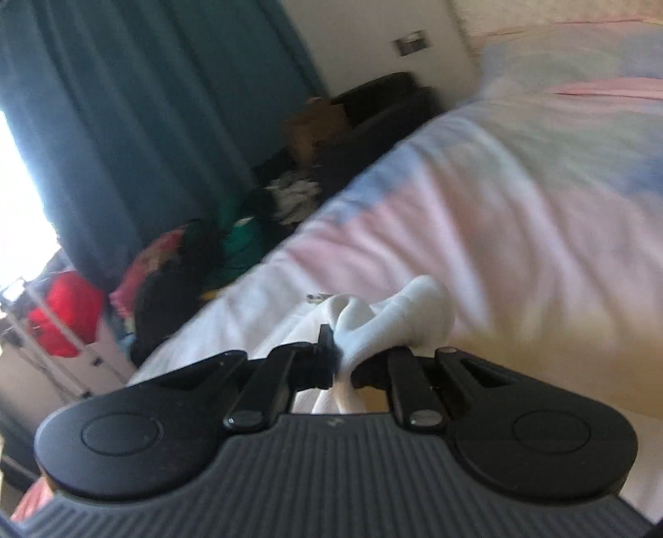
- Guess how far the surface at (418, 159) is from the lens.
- 19.7 in
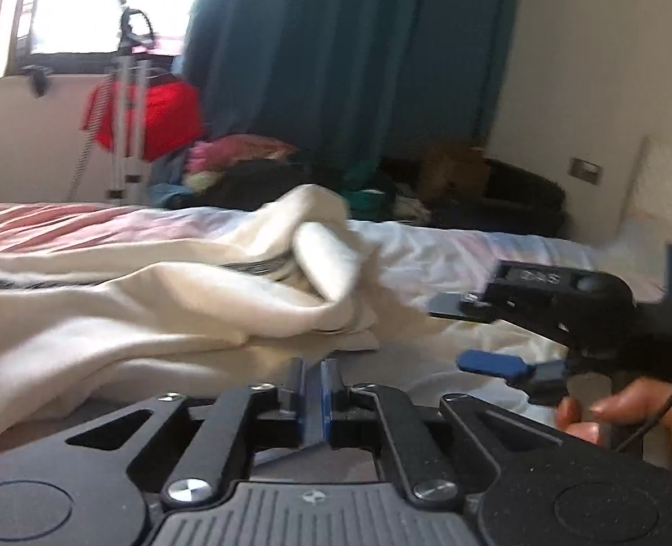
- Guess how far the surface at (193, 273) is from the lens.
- 15.0 in
